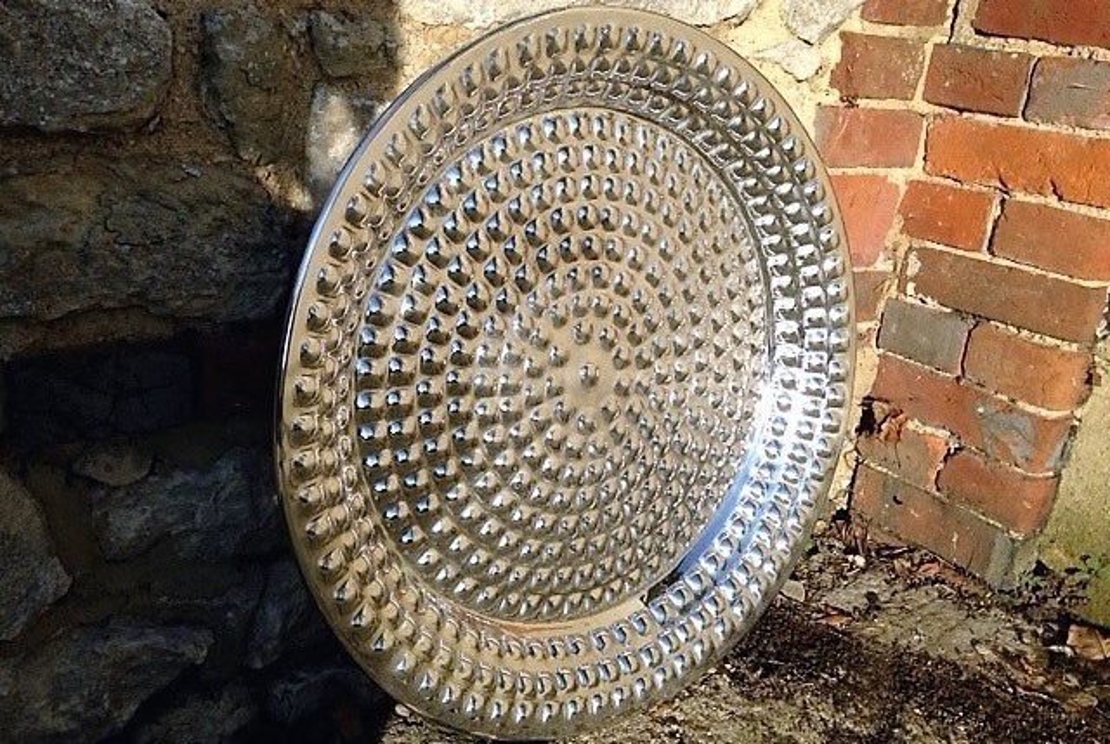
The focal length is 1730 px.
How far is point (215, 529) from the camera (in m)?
1.458
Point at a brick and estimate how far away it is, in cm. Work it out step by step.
Position in the image: (972, 415)
Edges: (876, 373), (1062, 453)
Size in pixels = √((1062 − 876)² + (453 − 373)²) = 202 px
Real size ≈ 21.2 cm
Depth = focal length × real size / size in pixels = 1730 × 21.2 / 202 = 181.6 cm
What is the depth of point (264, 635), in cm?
150.8
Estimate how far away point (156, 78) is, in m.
1.317
